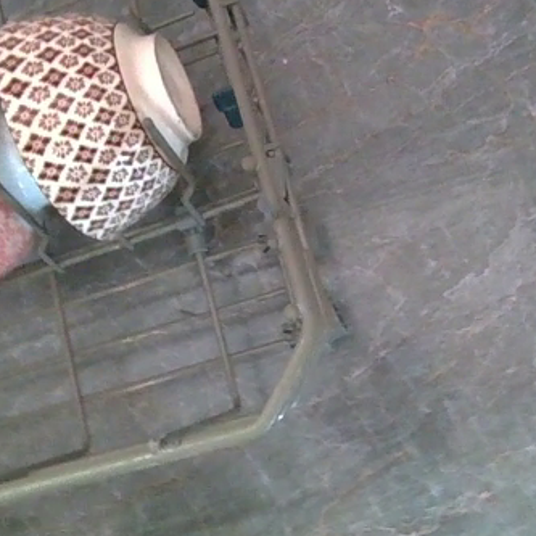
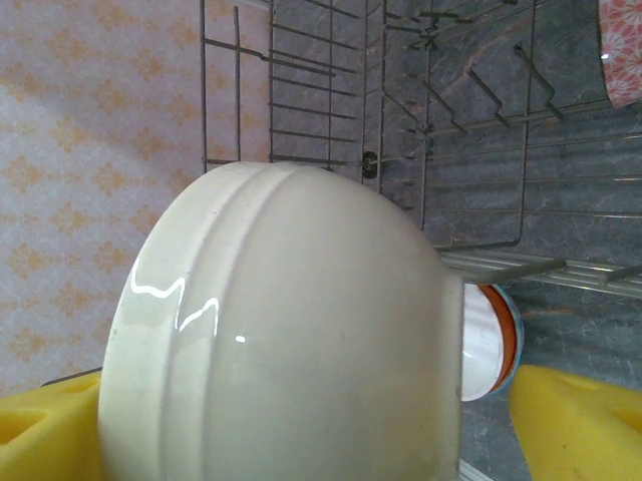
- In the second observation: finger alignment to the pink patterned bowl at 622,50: Right: 5.9 in / up: 2.8 in
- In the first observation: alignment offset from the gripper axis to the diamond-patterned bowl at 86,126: Left: 2.8 in / up: 0.1 in
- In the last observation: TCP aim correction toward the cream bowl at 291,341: Left: 0.2 in / up: 1.0 in
